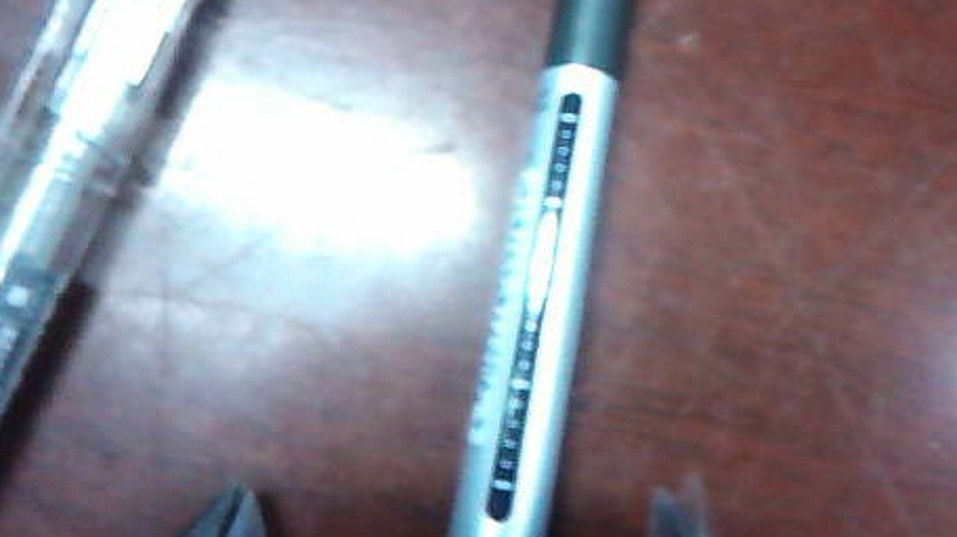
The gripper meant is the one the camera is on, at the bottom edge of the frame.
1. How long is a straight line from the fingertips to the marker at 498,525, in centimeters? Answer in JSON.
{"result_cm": 0.5}
